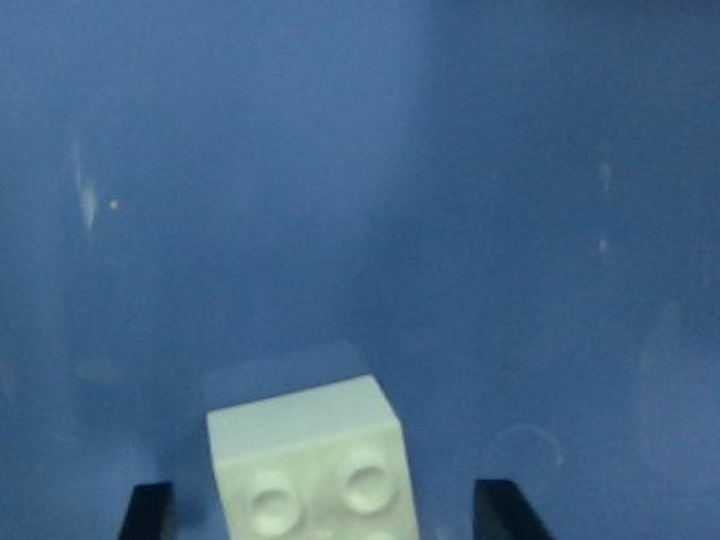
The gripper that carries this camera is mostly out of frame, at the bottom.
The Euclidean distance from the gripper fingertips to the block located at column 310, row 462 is 0.021 m.
